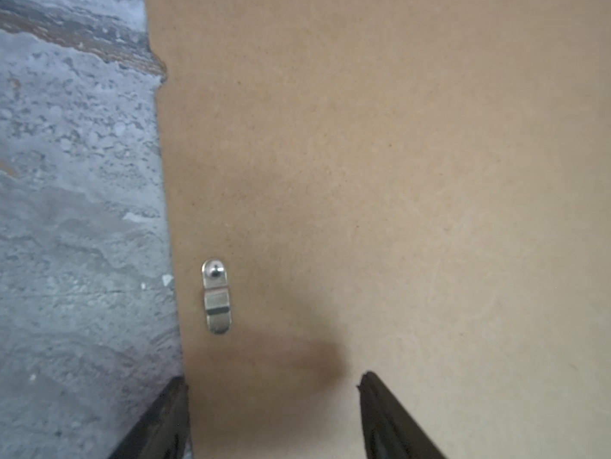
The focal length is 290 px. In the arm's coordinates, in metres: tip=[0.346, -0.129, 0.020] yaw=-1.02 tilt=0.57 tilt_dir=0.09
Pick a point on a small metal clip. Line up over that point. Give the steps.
Small metal clip: at (215, 277)
Where the gripper would land: (264, 377)
Gap right in the picture ≈ -0.017 m
Gap up in the picture ≈ 0.034 m
Picture right, in the arm's axes = (cos(yaw), sin(yaw)) = (cos(-1.02), sin(-1.02)) = (0.523, -0.852)
Picture up, in the arm's axes = (-sin(yaw), cos(yaw)) = (0.852, 0.523)
Move = gap right × picture right + gap up × picture up = -0.017 × (0.523, -0.852) + 0.034 × (0.852, 0.523) = (0.020, 0.032) m
Target = tip + move = (0.346, -0.129) + (0.020, 0.032) = (0.366, -0.097) m
Length of the move = √(0.020² + 0.032²) = 0.038 m
Lined up before moving (within 0.02 m)? 0.038 ≥ 0.02, so no
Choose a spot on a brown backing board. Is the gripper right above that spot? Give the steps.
Brown backing board: at (427, 128)
Where the gripper would land: (264, 377)
Gap right in the picture ≈ 0.062 m
Gap up in the picture ≈ 0.085 m
Picture right, in the arm's axes = (cos(yaw), sin(yaw)) = (cos(-1.02), sin(-1.02)) = (0.523, -0.852)
Picture up, in the arm's axes = (-sin(yaw), cos(yaw)) = (0.852, 0.523)
Move = gap right × picture right + gap up × picture up = 0.062 × (0.523, -0.852) + 0.085 × (0.852, 0.523) = (0.105, -0.008) m
Target = tip + move = (0.346, -0.129) + (0.105, -0.008) = (0.451, -0.137) m
Length of the move = √(0.105² + (-0.008)²) = 0.105 m
Lined up (within 0.02 m)? 0.105 ≥ 0.02, so no
